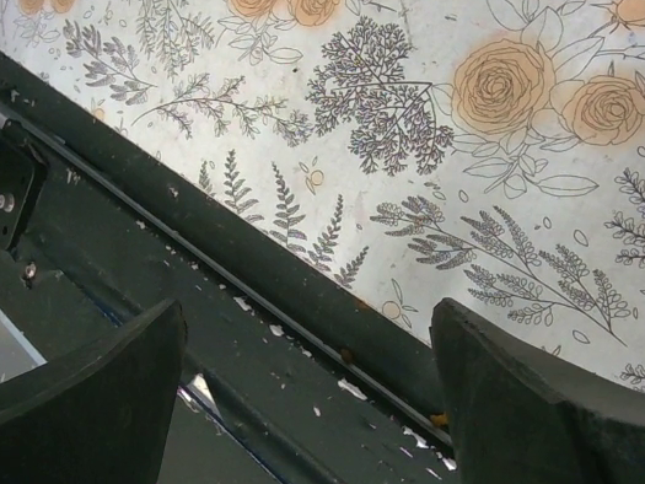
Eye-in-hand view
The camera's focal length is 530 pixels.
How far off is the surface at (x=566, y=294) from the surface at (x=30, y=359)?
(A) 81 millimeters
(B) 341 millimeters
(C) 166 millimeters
B
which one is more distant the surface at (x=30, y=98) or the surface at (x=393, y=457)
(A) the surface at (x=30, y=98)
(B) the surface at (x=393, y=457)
A
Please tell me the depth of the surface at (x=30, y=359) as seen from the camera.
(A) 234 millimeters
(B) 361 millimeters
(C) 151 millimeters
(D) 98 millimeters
B
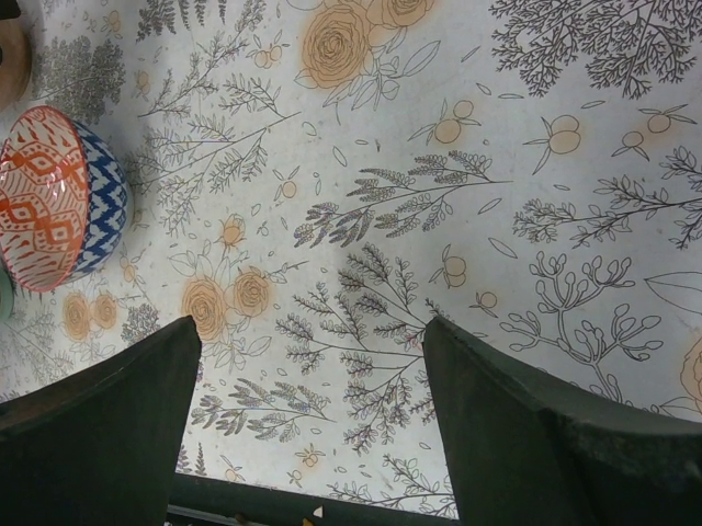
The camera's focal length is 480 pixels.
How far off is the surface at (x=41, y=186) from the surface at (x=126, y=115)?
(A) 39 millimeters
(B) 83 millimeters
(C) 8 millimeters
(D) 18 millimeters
B
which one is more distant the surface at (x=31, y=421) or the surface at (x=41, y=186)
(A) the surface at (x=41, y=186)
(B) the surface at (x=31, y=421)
A
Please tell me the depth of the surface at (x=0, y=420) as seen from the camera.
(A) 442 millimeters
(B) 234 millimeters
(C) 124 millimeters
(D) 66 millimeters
D
